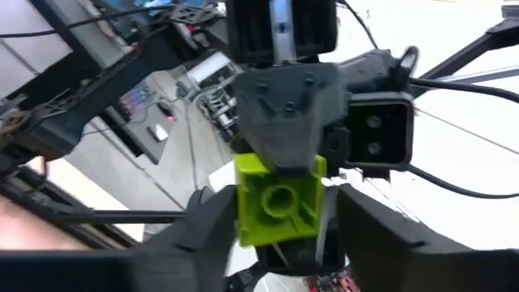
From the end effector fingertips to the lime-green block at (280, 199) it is 0.01 m.
